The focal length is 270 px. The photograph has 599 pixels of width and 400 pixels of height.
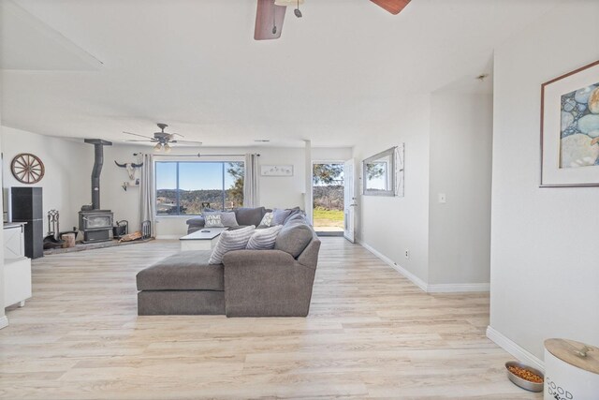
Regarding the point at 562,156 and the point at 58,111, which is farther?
the point at 58,111

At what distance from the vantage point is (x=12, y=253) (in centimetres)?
422

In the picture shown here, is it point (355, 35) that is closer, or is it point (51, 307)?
point (355, 35)

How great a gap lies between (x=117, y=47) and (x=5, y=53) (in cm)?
98

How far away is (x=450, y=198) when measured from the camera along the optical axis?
3316mm

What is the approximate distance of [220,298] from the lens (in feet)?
8.89

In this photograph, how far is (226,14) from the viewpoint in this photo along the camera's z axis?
1.88 m

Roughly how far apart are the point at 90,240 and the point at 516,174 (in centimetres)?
767

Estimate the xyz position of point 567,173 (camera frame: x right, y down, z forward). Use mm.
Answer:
(1602, -157, 1641)

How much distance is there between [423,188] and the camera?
3.43 m

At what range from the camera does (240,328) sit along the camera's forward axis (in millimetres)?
2457

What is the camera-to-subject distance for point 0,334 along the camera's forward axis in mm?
2344

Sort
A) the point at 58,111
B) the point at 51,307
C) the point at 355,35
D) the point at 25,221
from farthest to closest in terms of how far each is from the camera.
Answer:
the point at 25,221
the point at 58,111
the point at 51,307
the point at 355,35

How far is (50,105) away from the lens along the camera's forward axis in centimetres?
384

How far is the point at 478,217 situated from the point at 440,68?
5.98 ft

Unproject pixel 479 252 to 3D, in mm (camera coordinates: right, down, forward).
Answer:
(2199, 640, 3352)

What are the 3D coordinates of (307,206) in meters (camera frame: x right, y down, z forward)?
(0.19, 0.16, 6.68)

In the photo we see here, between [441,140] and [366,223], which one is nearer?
[441,140]

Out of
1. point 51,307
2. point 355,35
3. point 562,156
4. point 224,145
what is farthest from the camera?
point 224,145

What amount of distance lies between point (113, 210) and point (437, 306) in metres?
7.70

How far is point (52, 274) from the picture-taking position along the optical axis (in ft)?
13.3

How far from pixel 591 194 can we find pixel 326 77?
229cm

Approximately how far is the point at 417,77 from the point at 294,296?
8.42 ft
